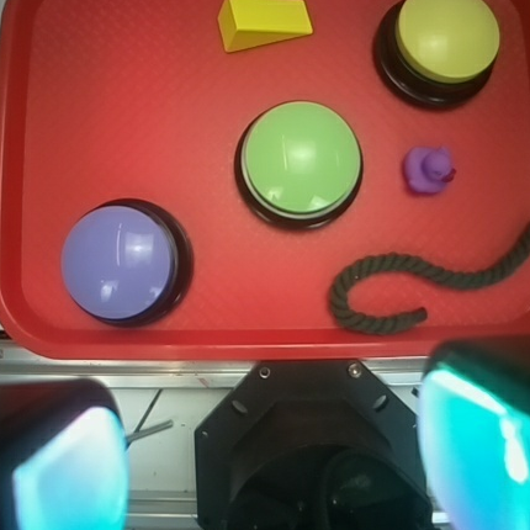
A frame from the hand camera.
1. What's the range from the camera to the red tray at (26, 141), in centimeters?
about 28 cm
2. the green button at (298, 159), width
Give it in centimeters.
about 8 cm
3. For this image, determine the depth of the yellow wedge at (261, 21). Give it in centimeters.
about 28 cm
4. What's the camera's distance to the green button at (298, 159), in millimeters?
about 252 mm
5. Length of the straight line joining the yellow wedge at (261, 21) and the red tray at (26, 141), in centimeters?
about 19 cm
